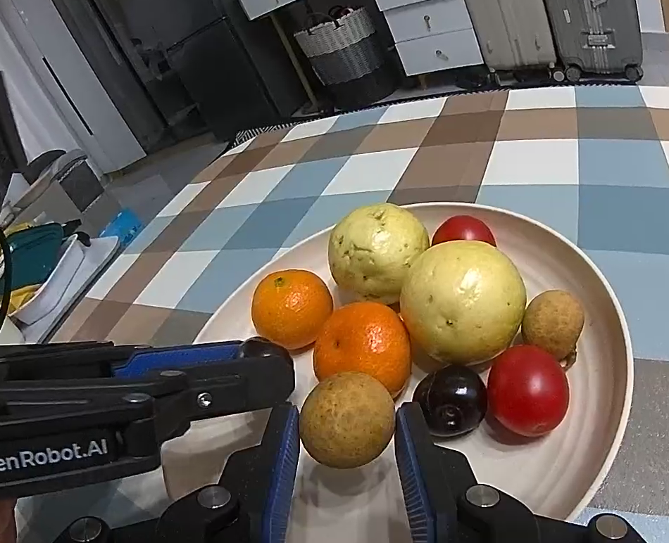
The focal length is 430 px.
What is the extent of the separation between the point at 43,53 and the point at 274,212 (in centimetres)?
362.3

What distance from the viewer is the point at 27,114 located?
8.924 ft

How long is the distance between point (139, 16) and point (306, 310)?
111.30 inches

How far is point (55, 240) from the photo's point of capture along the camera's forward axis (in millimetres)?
785

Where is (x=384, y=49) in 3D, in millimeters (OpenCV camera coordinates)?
(234, -1079, 1888)

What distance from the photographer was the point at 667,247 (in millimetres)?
176

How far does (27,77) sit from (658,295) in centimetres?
401.3

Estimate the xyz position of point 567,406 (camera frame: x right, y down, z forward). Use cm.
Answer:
(8.0, 4.5, 12.8)

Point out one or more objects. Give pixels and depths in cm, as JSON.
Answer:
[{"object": "cream plate", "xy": [601, 316], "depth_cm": 14.5}, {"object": "basket", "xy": [344, 49], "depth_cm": 179.3}, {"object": "brown longan", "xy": [553, 325], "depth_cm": 14.8}]

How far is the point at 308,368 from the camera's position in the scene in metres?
0.206

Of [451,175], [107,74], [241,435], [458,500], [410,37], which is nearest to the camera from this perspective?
[458,500]

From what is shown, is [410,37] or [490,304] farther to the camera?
[410,37]

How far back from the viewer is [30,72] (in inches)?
104.37

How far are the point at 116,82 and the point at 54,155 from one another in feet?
3.895

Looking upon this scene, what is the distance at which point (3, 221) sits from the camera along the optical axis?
3.673 feet

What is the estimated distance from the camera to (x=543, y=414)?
125 millimetres

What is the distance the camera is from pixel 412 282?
159 mm

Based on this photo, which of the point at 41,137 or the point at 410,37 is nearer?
the point at 410,37
